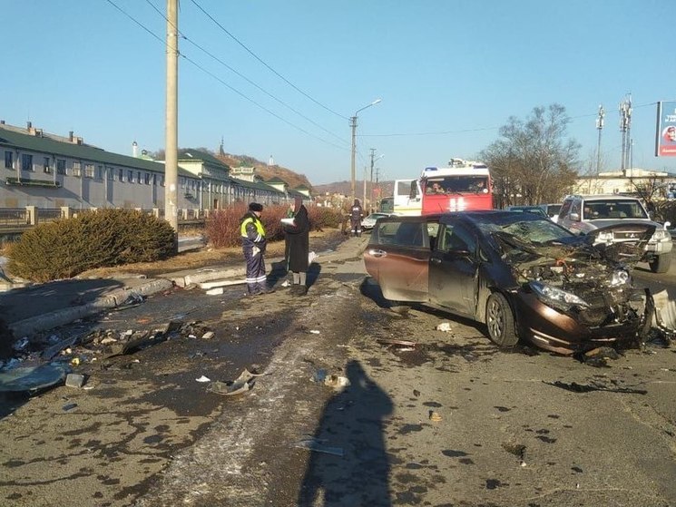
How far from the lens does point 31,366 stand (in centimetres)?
620

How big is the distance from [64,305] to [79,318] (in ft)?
1.85

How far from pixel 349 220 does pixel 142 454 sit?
119 feet

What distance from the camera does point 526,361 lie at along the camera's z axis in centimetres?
658

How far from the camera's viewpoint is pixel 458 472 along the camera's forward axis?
3.86 m

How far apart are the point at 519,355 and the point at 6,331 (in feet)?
19.2

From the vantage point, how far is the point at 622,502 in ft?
11.2

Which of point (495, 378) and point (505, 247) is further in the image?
point (505, 247)

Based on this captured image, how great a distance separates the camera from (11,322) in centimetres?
785

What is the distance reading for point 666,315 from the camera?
7.40 meters

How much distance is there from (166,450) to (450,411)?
2.33 m

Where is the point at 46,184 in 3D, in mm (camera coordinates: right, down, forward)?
(-23779, -5629, 48426)

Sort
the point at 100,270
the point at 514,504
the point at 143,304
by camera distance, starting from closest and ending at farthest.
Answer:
the point at 514,504 < the point at 143,304 < the point at 100,270

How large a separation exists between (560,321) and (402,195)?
2043 cm

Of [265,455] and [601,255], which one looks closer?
[265,455]

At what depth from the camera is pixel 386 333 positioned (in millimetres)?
8124

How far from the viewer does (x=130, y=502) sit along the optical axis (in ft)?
11.1

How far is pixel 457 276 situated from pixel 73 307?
19.4 feet

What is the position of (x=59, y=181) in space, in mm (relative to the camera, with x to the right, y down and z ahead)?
(-23901, -6149, 50895)

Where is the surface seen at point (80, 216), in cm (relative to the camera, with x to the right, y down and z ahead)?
(-600, -87, 1380)

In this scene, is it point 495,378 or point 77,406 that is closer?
point 77,406

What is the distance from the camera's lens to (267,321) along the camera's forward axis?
28.6 ft

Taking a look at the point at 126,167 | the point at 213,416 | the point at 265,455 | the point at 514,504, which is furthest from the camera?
the point at 126,167
